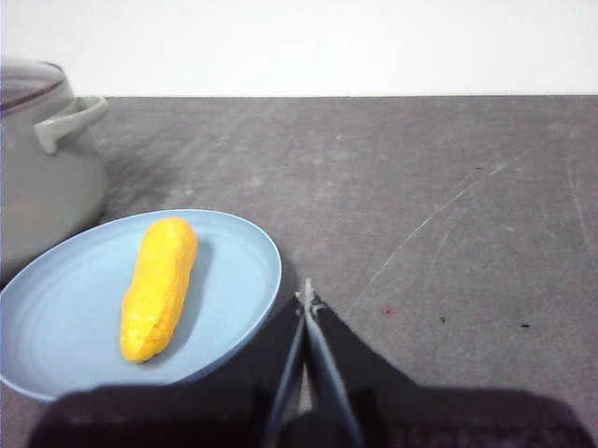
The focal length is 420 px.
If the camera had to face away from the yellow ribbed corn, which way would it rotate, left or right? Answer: right
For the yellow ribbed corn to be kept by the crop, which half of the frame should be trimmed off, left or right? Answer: right
